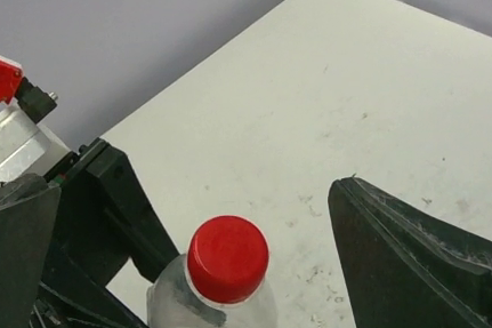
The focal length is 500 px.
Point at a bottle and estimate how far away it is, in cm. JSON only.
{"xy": [209, 322], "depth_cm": 23.0}
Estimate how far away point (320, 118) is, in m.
0.718
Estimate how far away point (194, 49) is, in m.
0.915
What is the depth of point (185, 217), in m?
0.676
